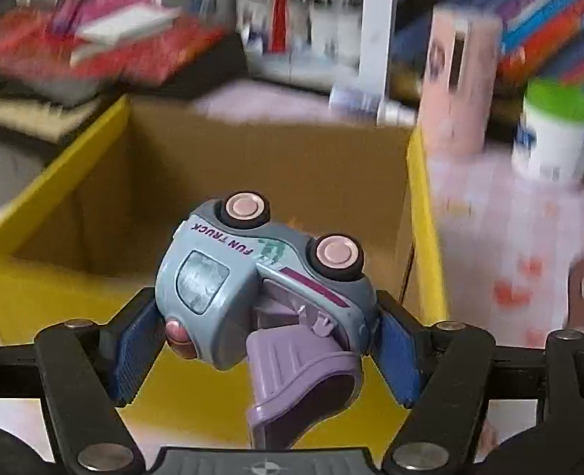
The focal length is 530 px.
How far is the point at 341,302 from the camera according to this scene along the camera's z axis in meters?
0.122

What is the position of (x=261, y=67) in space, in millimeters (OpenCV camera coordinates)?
(-49, -280, 852)

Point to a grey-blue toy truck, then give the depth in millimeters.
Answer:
(260, 279), 127 millimeters

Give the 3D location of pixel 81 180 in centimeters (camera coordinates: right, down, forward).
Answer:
(-15.0, -3.9, 36.1)

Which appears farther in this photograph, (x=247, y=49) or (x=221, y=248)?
(x=247, y=49)

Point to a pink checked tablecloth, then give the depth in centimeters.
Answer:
(569, 214), 53.0 centimeters

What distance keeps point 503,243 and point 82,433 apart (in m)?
0.481

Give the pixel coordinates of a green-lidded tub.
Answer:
(554, 131)

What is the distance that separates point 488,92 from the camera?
1.898 ft

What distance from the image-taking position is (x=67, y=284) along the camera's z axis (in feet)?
0.797

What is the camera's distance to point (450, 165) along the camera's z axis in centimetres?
60.5

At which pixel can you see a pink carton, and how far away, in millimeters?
(458, 77), 560 millimeters

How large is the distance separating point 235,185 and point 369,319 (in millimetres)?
341

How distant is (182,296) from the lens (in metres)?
0.126

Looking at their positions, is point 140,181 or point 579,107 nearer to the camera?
point 140,181

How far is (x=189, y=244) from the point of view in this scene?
13.2cm

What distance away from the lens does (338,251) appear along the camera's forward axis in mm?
127

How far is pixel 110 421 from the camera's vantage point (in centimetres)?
6.7

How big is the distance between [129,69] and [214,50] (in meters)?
0.142

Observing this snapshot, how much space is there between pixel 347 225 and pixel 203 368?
232 millimetres

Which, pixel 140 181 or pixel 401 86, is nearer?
pixel 140 181
